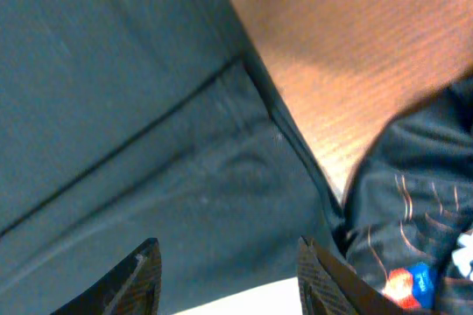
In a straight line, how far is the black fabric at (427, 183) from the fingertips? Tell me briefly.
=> The distance from the fingertips to the black fabric at (427, 183) is 5.9 inches.
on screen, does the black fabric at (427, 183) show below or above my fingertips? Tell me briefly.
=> The black fabric at (427, 183) appears above the fingertips in the picture.
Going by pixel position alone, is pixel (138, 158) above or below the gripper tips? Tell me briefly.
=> Pixel (138, 158) appears above the gripper tips in the 2D image.
